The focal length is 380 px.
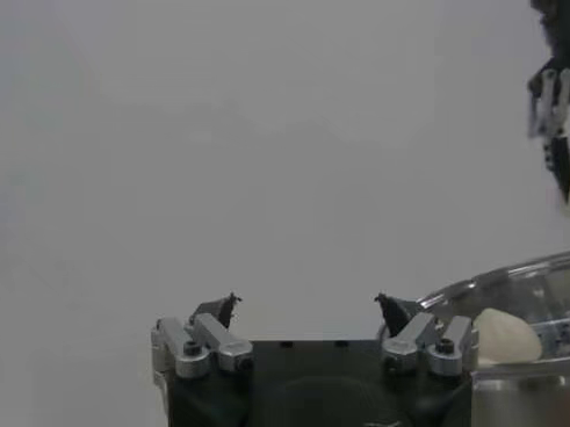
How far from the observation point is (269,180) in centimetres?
68.0

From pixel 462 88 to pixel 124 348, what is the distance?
75.4cm

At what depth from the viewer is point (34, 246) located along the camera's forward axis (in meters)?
0.675

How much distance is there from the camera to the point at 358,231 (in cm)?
67.2

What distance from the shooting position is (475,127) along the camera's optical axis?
2.185ft

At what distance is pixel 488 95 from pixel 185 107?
21.18 inches

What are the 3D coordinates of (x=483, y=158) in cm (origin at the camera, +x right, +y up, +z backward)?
(34.7, 9.6, -66.2)

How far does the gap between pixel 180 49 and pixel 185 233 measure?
0.334m

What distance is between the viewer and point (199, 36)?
694 mm

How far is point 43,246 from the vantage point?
0.676 m

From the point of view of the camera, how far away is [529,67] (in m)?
0.665

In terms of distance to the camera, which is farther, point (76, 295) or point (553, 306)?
point (76, 295)

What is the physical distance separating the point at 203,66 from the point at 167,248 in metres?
0.333

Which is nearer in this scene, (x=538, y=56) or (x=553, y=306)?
(x=553, y=306)

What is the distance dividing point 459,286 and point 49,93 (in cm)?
74.0

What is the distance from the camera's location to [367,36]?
0.686m

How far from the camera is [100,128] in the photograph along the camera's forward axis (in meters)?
0.683

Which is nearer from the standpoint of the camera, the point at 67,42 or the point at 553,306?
the point at 553,306

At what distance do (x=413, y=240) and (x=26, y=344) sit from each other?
2.323ft

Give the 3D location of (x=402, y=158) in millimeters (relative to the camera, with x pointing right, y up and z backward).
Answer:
(207, 97, -672)

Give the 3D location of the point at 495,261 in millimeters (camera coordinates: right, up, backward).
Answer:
(361, -83, -650)
